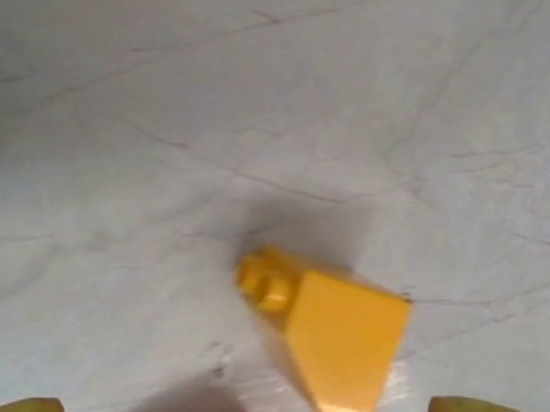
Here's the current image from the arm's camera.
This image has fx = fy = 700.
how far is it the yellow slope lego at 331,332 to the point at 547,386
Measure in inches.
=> 3.9 in
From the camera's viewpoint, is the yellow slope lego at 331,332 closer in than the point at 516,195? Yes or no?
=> yes
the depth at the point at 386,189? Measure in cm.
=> 19.5 cm
